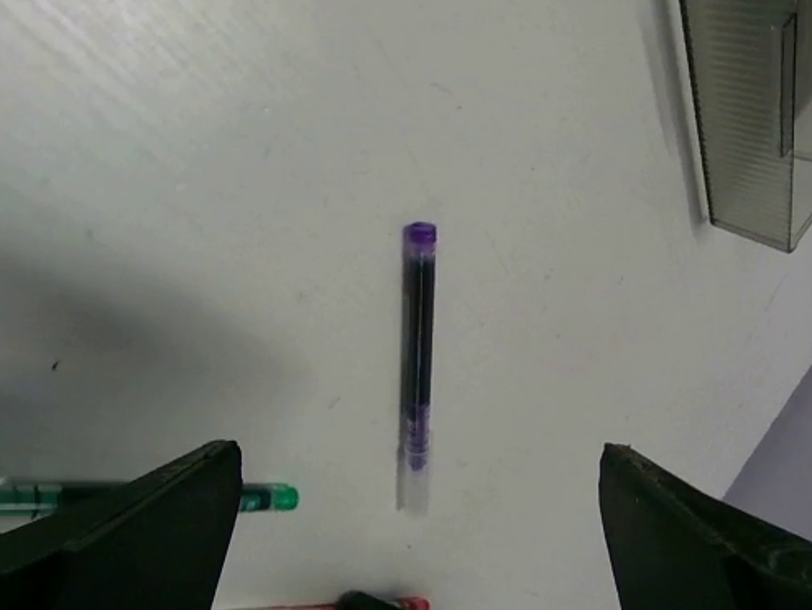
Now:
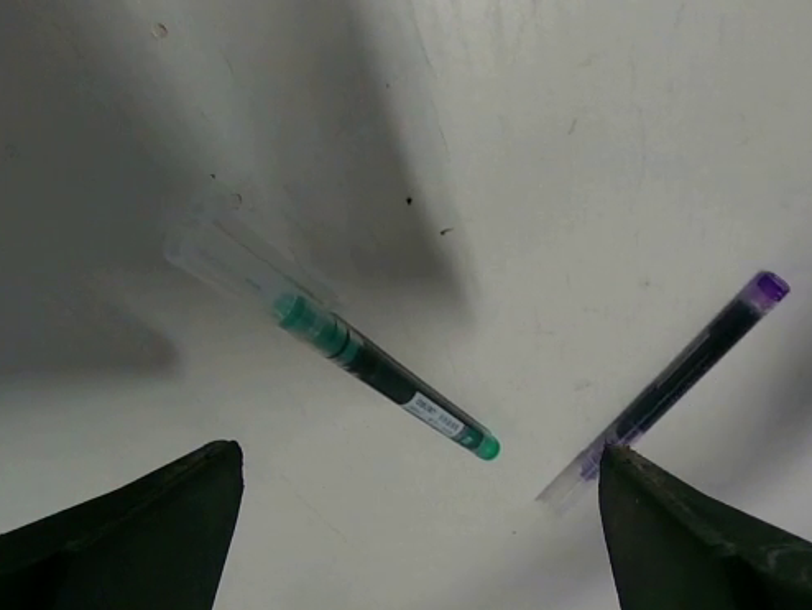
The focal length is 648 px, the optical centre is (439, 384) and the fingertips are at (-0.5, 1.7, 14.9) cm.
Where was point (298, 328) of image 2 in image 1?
out of view
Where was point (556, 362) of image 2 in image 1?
[282, 399]
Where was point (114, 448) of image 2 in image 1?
out of view
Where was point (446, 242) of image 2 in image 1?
[61, 372]
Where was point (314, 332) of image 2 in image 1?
out of view
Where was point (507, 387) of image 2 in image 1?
[256, 442]
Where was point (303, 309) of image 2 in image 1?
out of view
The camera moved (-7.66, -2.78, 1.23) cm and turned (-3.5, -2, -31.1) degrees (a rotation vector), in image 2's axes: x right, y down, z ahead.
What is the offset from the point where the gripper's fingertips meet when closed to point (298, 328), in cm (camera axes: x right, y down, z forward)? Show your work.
Match in image 1: out of view, so can't triangulate
Depth by eye ≈ 15.2 cm
Right of the camera = (x − centre x) × depth ÷ focal length = (298 − 439) × 15.2 ÷ 648 = -3.3 cm
Down from the camera = (y − centre y) × depth ÷ focal length = (328 − 384) × 15.2 ÷ 648 = -1.3 cm
Offset = (right, down, depth) − fingertips = (-3.3, -1.3, 15.2) − (-0.5, 1.7, 14.9) = (-2.8, -3.0, 0.3) cm
Is that point where the fingertips would close? no
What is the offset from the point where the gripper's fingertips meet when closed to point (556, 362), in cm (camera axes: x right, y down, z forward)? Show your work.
Match in image 1: (282, 399)
Lens distortion: small
Corrected for the turn = (282, 399) rotated by (3.5, 2, 31.1) degrees = (329, 284)
Shift in x = 329 − 556 = -227 px
Pixels from centre = 329 − 439 = -110 px
Depth = (focal length × move right − pixels from centre × move ahead) ÷ shift = (648 × (-7.66) − (-110) × 1.23) ÷ (-227) = (-4963.68 − (-135.3)) ÷ (-227) = -4828.38 ÷ (-227) = 21.3 cm
Right of the camera = (x − centre x) × depth ÷ focal length = (556 − 439) × 21.3 ÷ 648 = 3.8 cm
Down from the camera = (y − centre y) × depth ÷ focal length = (362 − 384) × 21.3 ÷ 648 = -0.7 cm
Offset = (right, down, depth) − fingertips = (3.8, -0.7, 21.3) − (-0.5, 1.7, 14.9) = (4.3, -2.4, 6.4) cm
Is that point where the fingertips would close? no
